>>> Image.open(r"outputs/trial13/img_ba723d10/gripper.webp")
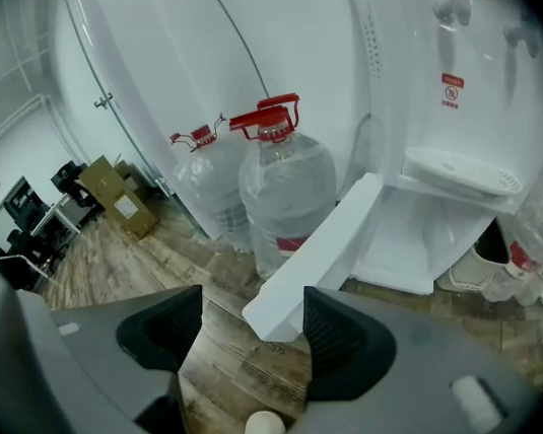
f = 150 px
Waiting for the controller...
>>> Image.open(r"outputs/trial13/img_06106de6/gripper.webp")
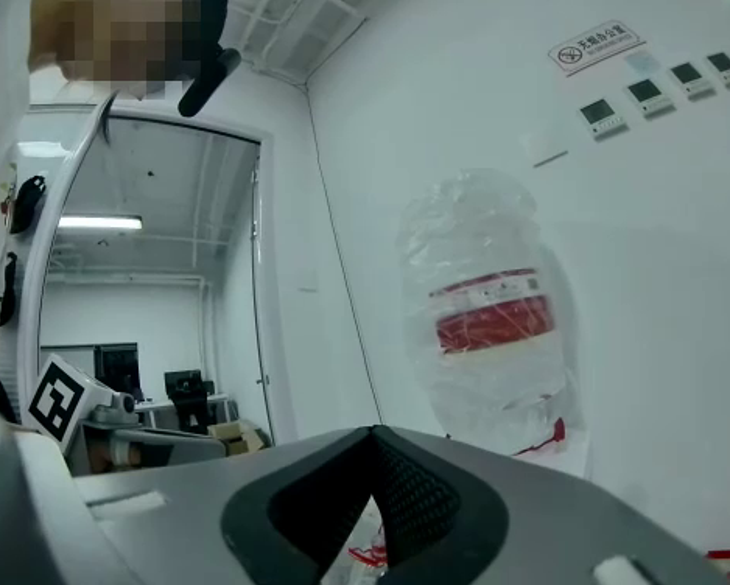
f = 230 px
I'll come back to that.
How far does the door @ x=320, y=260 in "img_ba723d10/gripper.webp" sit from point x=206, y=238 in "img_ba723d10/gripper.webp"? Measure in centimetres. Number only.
75.7
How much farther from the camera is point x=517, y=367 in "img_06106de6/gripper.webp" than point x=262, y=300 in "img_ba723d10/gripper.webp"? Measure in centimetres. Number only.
11.8
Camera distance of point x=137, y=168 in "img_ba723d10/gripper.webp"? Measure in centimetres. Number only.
130.4
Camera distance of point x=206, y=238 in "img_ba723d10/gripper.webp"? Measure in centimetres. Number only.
80.0
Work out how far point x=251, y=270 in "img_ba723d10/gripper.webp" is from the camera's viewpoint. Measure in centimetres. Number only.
61.5
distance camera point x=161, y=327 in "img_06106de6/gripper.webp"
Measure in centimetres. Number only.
324.3
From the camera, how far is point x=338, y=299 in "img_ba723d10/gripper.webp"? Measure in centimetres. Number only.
7.0
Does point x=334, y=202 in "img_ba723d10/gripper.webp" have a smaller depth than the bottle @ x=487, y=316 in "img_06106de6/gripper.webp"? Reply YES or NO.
NO
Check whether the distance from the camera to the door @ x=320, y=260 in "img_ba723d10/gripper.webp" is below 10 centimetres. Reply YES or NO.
NO
